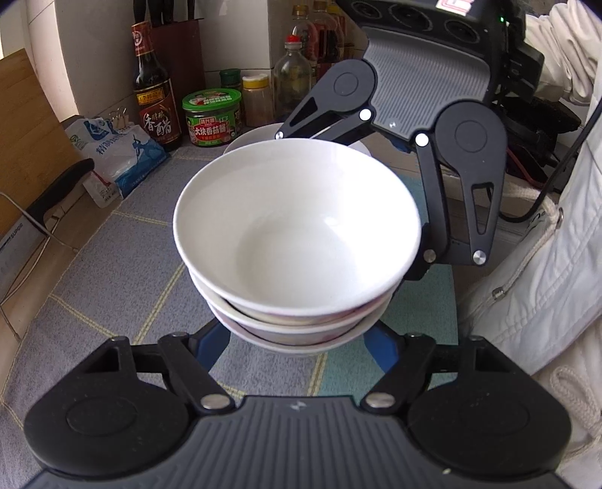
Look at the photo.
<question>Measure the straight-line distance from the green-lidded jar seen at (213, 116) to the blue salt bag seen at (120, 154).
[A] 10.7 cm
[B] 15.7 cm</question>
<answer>[B] 15.7 cm</answer>
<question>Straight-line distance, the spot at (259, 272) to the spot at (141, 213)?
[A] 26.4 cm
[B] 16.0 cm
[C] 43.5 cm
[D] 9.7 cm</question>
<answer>[A] 26.4 cm</answer>
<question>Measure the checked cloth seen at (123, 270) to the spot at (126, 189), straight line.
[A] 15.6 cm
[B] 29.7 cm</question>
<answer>[A] 15.6 cm</answer>
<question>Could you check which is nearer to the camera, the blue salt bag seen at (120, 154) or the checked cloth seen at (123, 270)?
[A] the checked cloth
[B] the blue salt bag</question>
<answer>[A] the checked cloth</answer>
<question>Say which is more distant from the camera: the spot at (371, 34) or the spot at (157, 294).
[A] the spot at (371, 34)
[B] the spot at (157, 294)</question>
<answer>[B] the spot at (157, 294)</answer>
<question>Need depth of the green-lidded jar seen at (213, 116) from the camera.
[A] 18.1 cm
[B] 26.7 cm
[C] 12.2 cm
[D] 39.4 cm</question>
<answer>[D] 39.4 cm</answer>
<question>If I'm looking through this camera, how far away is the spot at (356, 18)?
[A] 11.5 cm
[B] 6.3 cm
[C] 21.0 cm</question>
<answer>[A] 11.5 cm</answer>
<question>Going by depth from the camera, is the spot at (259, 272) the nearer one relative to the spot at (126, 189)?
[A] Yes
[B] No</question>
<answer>[A] Yes</answer>
